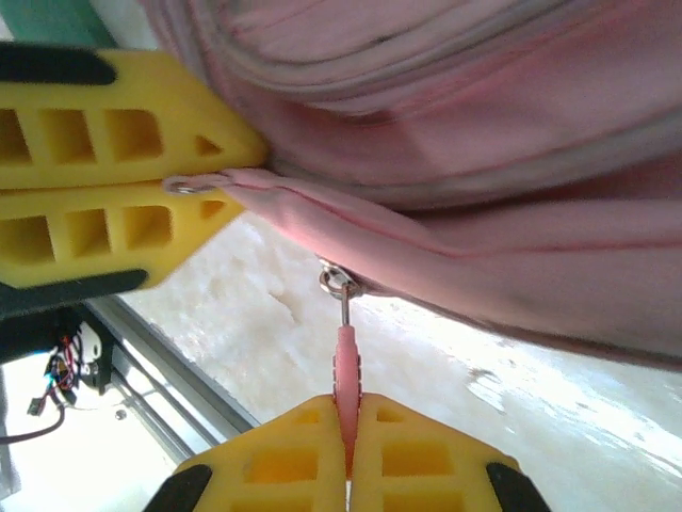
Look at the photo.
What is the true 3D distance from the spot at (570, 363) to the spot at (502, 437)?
roughly 0.043 m
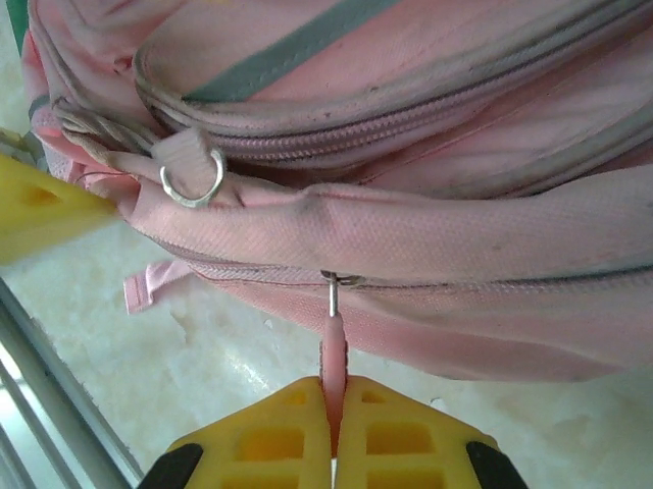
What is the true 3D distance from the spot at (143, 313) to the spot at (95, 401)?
roughly 0.069 m
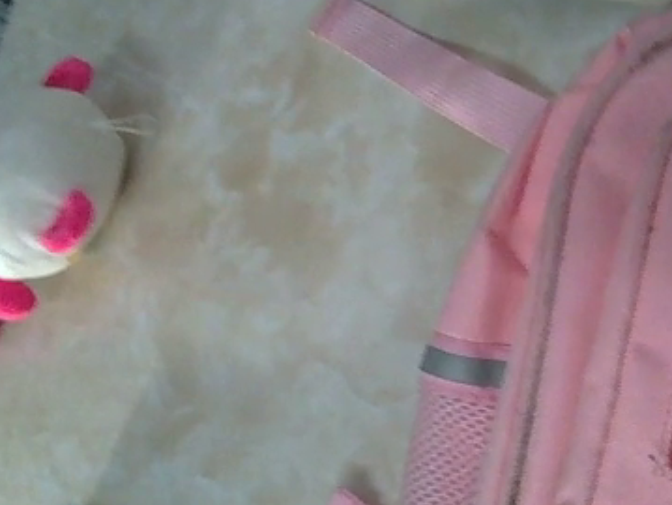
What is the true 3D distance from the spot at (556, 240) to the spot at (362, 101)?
roughly 0.176 m
